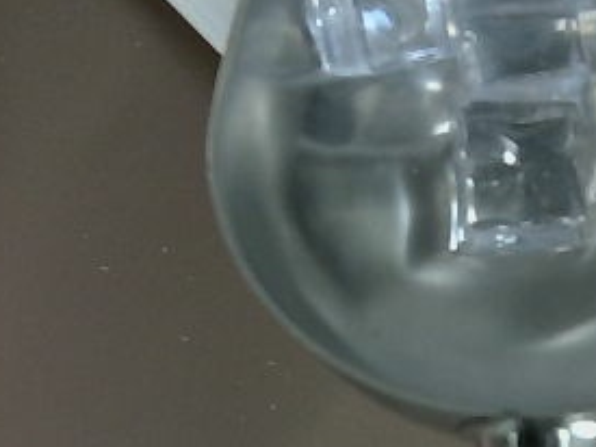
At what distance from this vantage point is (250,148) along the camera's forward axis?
0.489 ft

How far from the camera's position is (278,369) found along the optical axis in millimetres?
328

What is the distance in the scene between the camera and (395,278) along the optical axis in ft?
0.44

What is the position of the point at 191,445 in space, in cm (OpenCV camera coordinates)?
(-3.4, 7.2, 33.2)

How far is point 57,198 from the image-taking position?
0.35 m

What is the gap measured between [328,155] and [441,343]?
0.124ft

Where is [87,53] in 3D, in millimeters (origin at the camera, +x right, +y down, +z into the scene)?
(-68, -56, 352)

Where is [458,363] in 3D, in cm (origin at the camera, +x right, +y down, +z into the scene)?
(1.9, 1.7, 11.8)

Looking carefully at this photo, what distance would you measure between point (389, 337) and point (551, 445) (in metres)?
0.03

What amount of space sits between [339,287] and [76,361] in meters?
0.22

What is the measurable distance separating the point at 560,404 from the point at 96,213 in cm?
25.8

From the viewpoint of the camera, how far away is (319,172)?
0.14 m

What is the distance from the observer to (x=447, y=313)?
125 mm

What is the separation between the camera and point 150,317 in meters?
0.34

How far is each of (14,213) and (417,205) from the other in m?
0.24

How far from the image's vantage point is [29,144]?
354mm

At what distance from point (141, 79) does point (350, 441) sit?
0.14 metres

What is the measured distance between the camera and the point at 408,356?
4.80 inches
